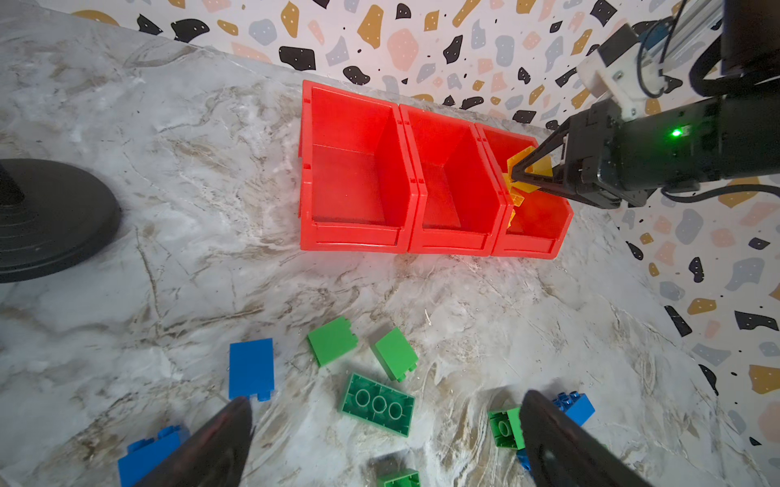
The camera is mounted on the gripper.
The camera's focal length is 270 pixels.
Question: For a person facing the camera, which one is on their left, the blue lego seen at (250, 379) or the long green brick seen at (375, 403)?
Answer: the long green brick

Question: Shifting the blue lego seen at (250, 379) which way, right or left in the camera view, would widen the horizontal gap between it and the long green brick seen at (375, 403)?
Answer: left

